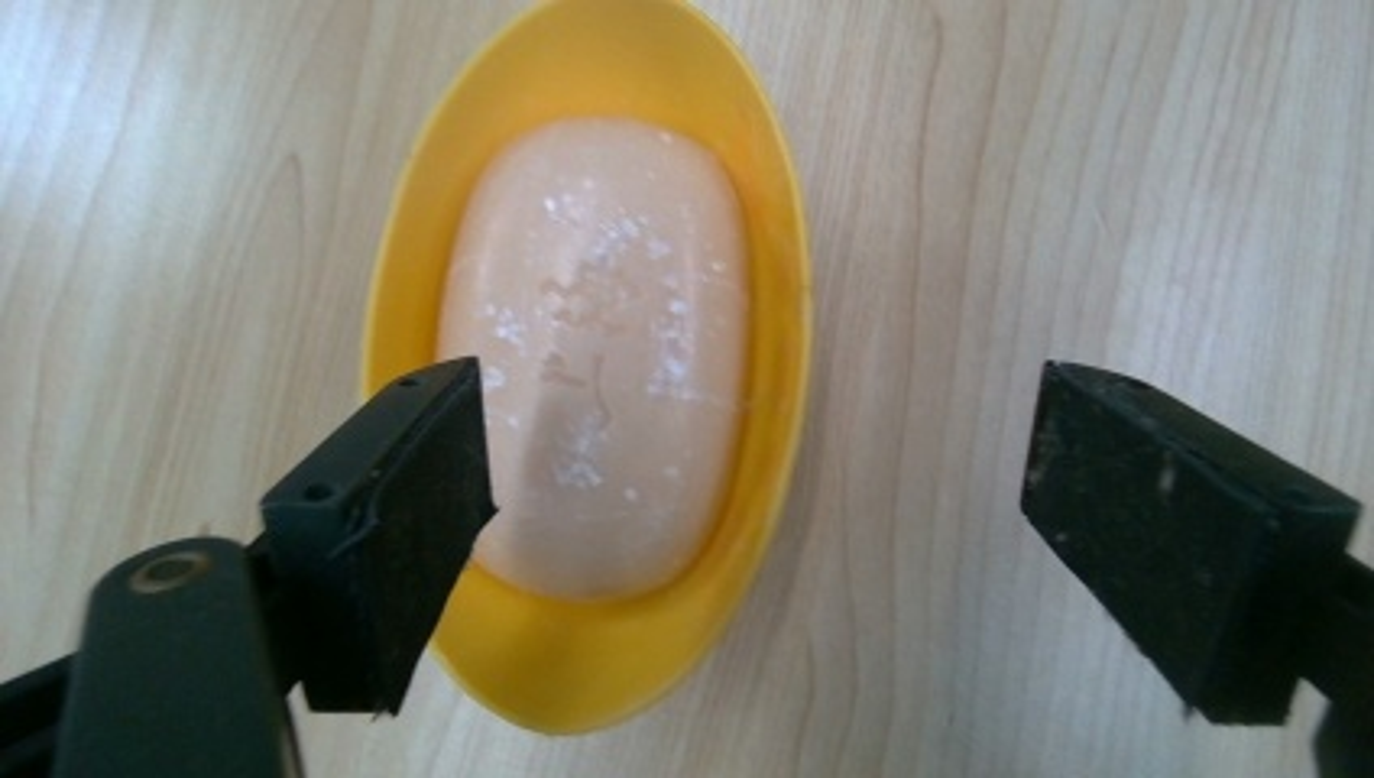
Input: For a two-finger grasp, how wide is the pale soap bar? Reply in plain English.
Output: The pale soap bar measures 0.055 meters across.
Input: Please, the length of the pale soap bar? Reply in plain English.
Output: End to end, the pale soap bar spans about 0.088 meters.
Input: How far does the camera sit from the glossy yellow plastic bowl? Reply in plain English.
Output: Along the camera's viewing axis, the glossy yellow plastic bowl is 0.122 meters out.
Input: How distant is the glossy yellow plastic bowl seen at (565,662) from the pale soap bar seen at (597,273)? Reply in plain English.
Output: A straight line from the pale soap bar seen at (597,273) to the glossy yellow plastic bowl seen at (565,662) would be 0.068 meters long.
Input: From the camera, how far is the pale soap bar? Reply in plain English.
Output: Along the camera's viewing axis, the pale soap bar is 0.126 meters out.
